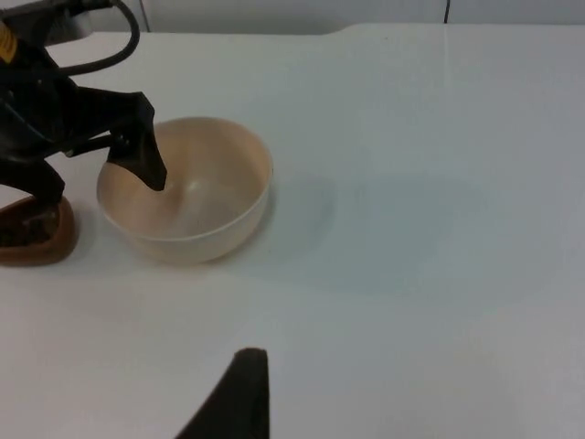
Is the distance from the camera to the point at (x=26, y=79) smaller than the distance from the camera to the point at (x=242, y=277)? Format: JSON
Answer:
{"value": true}
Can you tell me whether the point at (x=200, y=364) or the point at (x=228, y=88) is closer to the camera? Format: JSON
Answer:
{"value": "point at (x=200, y=364)"}
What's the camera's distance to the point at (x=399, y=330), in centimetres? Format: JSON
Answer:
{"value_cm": 43.3}
